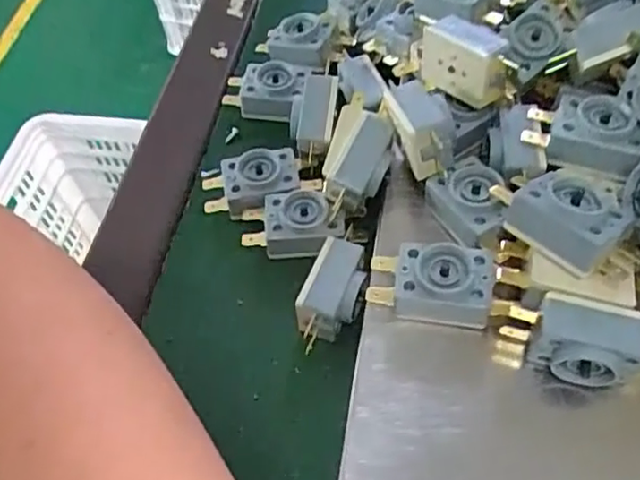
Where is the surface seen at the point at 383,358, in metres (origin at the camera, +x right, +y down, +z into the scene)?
(0.025, 0.047, 0.243)

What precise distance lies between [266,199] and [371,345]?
0.304 ft

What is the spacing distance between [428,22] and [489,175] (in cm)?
8.3

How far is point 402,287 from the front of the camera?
0.239 meters

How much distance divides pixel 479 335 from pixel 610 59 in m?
0.126

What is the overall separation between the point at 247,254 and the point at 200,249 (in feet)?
0.085

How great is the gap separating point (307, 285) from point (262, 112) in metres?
0.127

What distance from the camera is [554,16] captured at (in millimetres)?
285

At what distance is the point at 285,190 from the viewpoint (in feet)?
0.976

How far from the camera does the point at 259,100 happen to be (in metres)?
0.342

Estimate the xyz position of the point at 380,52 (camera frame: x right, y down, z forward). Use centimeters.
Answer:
(3.3, -10.2, 33.5)

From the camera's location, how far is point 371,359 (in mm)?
242

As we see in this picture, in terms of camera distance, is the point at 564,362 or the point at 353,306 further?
the point at 353,306

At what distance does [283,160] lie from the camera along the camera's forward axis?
30.5 cm

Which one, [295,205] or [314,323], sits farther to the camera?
[295,205]

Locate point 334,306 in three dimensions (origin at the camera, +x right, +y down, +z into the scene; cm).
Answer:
(0.6, 2.7, 25.4)

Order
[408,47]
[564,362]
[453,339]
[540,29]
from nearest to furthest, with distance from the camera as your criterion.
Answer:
[564,362], [453,339], [540,29], [408,47]

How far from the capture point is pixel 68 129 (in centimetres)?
104.7

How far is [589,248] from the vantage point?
222mm

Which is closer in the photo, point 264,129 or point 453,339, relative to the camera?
point 453,339

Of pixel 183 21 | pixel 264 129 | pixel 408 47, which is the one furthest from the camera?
pixel 183 21

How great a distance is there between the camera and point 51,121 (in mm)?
1042

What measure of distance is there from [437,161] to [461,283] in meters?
0.057
